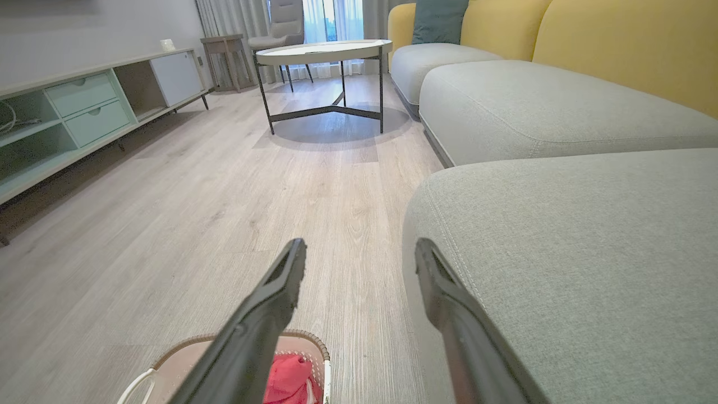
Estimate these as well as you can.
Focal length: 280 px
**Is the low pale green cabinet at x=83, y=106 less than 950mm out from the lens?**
Nope

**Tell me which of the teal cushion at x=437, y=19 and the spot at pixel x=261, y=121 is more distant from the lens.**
The teal cushion at x=437, y=19

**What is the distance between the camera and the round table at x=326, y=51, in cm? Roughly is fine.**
156cm

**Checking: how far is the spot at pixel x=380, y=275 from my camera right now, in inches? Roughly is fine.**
30in

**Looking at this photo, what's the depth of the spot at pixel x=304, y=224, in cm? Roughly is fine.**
98cm

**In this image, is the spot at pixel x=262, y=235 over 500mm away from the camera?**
Yep

